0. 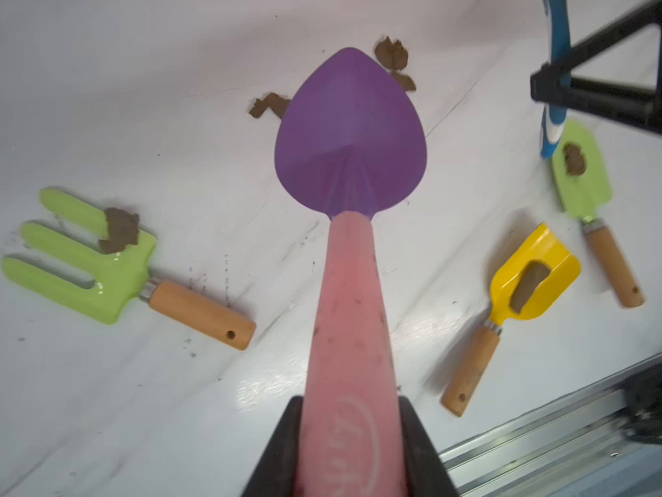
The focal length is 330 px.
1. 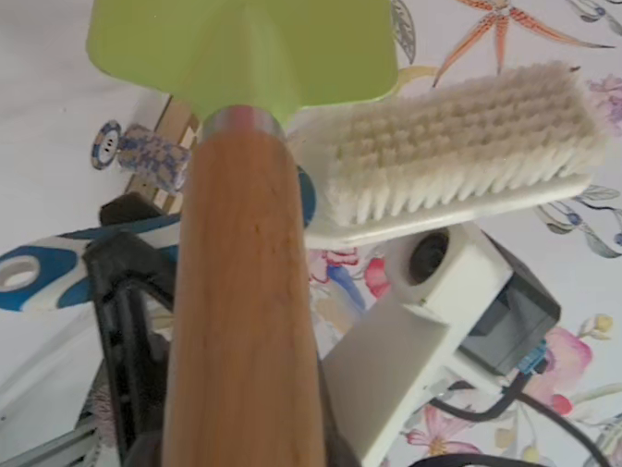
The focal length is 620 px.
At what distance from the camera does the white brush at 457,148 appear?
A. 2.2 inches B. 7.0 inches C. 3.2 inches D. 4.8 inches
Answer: B
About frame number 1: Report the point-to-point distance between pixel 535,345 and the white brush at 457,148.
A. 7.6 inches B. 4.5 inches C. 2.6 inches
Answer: C
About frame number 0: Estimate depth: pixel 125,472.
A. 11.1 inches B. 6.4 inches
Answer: A
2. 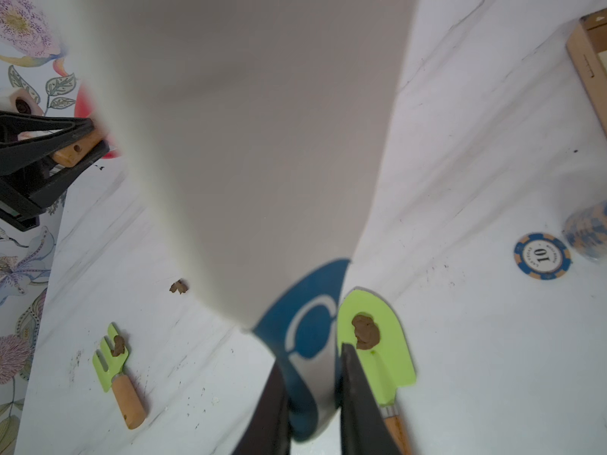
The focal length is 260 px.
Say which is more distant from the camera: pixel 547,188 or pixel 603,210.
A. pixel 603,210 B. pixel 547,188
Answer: B
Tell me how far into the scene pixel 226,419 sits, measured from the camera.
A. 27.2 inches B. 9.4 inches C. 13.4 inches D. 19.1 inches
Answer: C
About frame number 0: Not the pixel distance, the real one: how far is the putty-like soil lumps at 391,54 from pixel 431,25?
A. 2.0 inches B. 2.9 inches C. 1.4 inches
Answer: A
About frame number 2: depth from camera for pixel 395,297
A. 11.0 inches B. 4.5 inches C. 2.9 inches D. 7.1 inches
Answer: A
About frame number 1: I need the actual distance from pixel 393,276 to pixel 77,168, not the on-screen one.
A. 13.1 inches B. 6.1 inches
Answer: A
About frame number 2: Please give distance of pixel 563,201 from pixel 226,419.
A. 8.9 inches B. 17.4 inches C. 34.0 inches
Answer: B
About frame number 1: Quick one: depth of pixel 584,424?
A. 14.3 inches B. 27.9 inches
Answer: B
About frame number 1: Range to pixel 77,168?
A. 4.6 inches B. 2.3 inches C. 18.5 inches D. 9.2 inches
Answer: C
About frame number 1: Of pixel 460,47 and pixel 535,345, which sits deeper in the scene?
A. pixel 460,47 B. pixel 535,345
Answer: A
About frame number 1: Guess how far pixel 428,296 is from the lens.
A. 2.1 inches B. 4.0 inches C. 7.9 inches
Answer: C
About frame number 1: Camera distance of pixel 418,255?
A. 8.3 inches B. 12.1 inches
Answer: A
